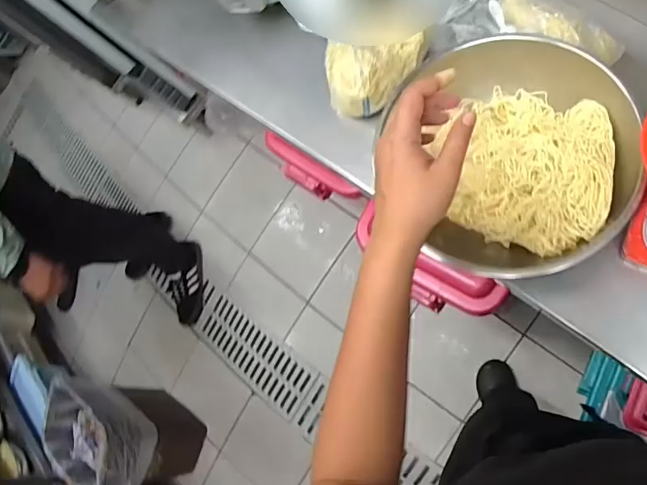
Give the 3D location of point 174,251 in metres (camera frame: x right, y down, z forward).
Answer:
(-0.558, 0.018, 1.766)

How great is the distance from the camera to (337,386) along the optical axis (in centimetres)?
37.9

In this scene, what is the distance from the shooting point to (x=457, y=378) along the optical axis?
130.2cm

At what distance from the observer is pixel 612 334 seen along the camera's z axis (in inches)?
20.38

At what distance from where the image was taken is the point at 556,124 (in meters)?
0.55

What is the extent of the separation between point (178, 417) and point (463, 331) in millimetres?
1046

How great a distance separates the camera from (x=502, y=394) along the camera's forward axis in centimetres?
119.4

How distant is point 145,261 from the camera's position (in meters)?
1.85

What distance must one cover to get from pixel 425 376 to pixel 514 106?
3.177ft

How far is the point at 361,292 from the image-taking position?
1.264 feet

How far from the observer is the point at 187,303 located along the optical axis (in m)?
1.73

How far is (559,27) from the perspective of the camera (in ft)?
1.73

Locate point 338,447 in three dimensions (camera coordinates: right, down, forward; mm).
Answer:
(5, 155, 358)

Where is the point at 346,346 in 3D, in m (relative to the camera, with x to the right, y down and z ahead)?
(0.017, 0.081, 0.384)
